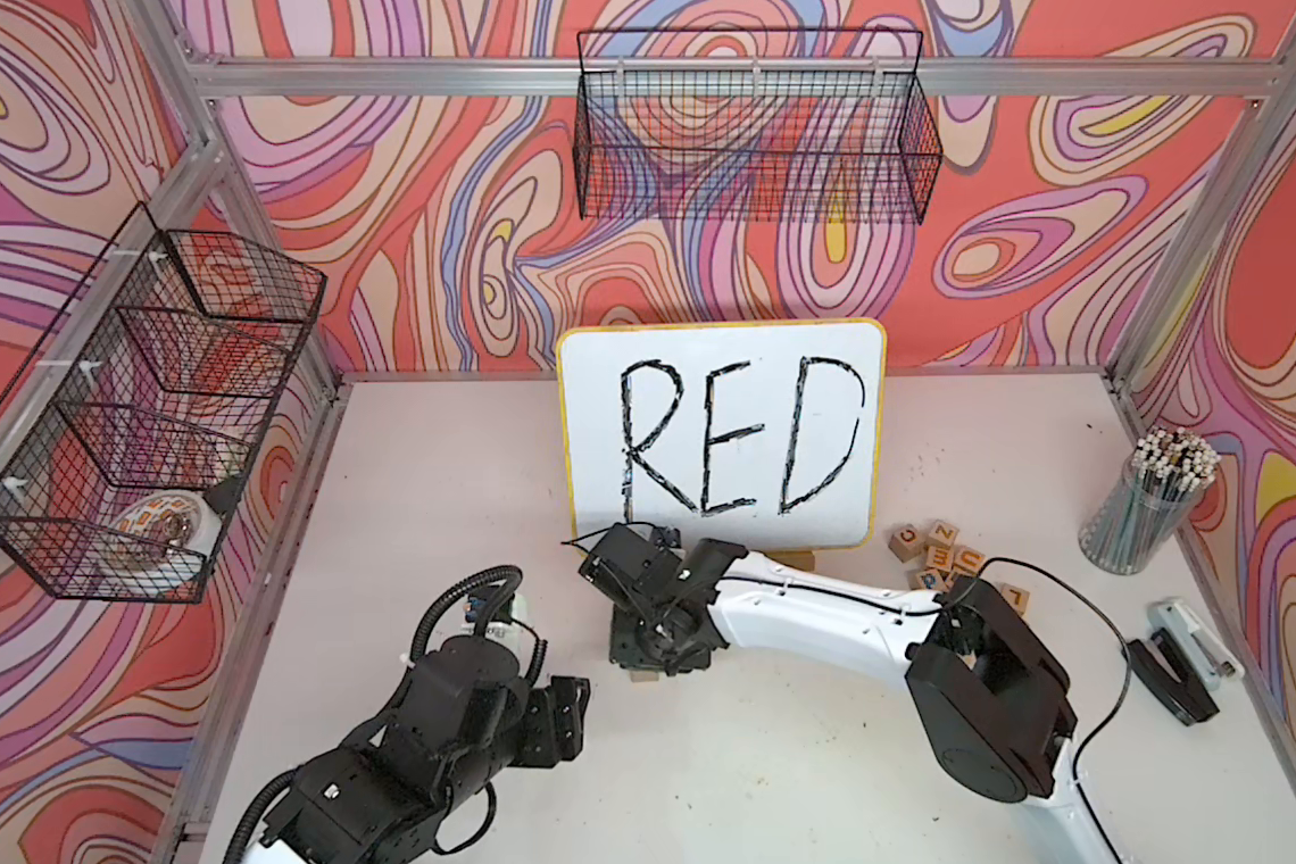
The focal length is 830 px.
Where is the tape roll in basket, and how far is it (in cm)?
(188, 520), 73.7 cm
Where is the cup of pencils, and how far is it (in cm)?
(1170, 468), 88.7 cm
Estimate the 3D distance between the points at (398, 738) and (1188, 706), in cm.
79.0
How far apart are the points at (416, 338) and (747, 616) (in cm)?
78.7
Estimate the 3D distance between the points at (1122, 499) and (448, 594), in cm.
76.6
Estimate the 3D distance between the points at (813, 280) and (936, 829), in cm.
69.6
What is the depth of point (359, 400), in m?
1.219
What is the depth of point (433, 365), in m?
1.248
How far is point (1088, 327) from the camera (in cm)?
121.5
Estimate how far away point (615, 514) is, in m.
0.943
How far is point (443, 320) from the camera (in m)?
1.188
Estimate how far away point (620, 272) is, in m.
1.136
